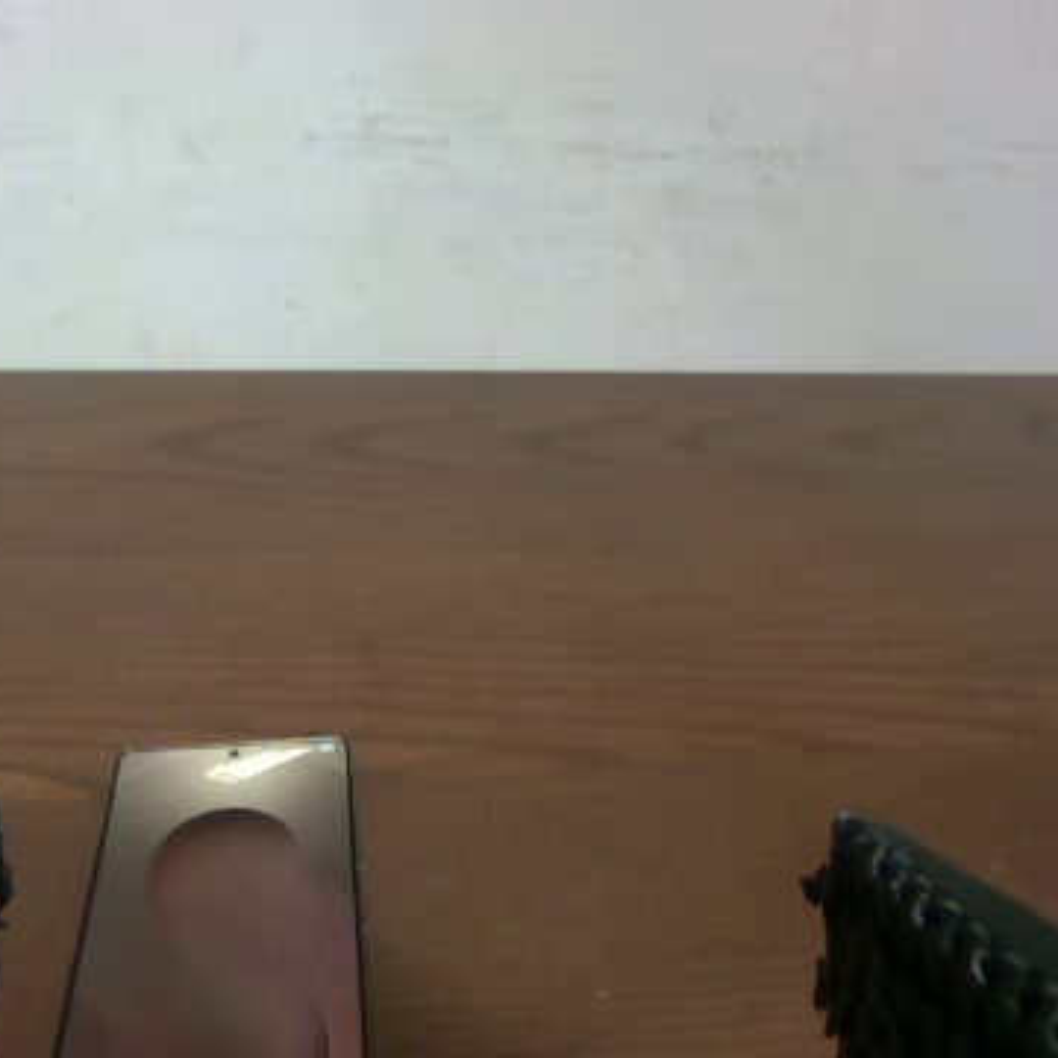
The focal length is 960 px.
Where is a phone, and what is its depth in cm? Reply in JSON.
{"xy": [221, 930], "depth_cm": 27.2}
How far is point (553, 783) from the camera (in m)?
0.332
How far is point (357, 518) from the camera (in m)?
0.470
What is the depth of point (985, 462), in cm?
57.8
